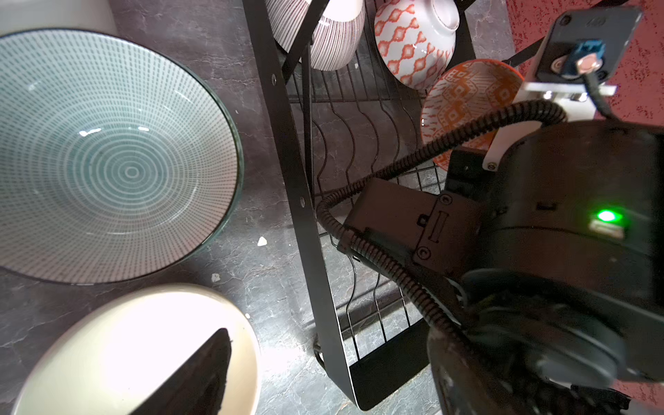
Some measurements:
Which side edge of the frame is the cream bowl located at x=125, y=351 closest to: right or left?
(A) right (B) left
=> (B)
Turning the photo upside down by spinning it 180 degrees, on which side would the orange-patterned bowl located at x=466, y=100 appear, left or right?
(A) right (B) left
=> (B)
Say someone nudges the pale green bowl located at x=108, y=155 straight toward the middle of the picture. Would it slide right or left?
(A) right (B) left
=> (A)
